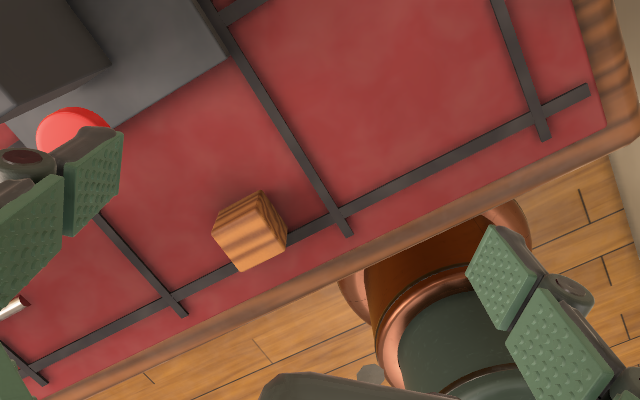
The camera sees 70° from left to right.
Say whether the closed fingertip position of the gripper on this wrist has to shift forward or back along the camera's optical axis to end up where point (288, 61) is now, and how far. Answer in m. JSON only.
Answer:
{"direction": "forward", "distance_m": 0.206}

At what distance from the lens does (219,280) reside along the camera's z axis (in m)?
0.47

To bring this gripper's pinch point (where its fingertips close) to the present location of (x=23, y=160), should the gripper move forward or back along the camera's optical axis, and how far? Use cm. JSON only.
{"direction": "back", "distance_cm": 5.2}

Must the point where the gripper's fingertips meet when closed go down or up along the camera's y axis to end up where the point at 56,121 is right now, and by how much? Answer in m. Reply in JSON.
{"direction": "up", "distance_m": 0.037}

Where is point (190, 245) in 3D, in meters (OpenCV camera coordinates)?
(-0.130, 0.046, 0.455)

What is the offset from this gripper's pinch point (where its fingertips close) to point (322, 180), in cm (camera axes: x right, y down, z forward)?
(0.7, -2.1, 25.4)

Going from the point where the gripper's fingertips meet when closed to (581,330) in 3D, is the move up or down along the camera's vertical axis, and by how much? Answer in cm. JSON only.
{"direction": "down", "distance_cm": 3.3}

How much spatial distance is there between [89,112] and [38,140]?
0.082ft

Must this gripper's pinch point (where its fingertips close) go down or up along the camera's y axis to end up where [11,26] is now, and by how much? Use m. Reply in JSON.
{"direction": "up", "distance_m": 0.104}

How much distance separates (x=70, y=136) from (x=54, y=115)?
0.01 metres

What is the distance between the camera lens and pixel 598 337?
0.413ft

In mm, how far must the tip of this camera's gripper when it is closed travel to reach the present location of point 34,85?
193

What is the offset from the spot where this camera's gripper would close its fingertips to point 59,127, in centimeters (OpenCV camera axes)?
(-10.8, -3.4, 2.3)

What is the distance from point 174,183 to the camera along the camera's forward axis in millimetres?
425

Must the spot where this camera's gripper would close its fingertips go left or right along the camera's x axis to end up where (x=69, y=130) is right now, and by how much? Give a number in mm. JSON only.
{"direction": "left", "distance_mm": 104}

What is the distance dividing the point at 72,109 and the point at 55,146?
0.060ft

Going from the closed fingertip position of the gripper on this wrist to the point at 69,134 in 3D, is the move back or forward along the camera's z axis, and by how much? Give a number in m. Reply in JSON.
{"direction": "forward", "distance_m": 0.025}

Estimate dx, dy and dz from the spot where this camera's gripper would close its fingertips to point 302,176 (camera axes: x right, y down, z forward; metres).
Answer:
(-0.012, -0.025, 0.252)

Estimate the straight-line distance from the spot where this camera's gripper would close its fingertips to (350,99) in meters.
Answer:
0.24

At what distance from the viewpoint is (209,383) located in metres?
1.59
